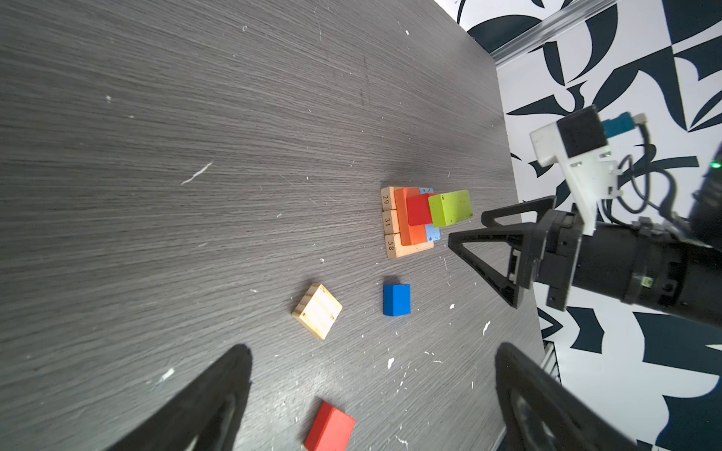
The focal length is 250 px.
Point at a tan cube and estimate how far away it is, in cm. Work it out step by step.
Location: (317, 311)
Opposite edges: (302, 299), (334, 321)
Apparent size = sqrt((334 - 302)**2 + (321 - 299)**2) = 39 px
Physical size ~ 3.3 cm
Depth = focal length * physical size / apparent size = 250 * 3.3 / 39 = 21.2 cm
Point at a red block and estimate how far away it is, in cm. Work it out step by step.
Location: (417, 204)
Opposite edges: (421, 195), (422, 225)
Apparent size = sqrt((422 - 421)**2 + (225 - 195)**2) = 30 px
Physical size ~ 2.9 cm
Depth = focal length * physical size / apparent size = 250 * 2.9 / 30 = 24.2 cm
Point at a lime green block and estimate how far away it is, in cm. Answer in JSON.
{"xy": [449, 205], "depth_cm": 24.7}
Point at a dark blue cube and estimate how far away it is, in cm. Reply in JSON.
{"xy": [397, 293], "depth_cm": 26.6}
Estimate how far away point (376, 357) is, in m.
0.25
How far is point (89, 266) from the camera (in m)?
0.13
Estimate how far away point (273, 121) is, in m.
0.21
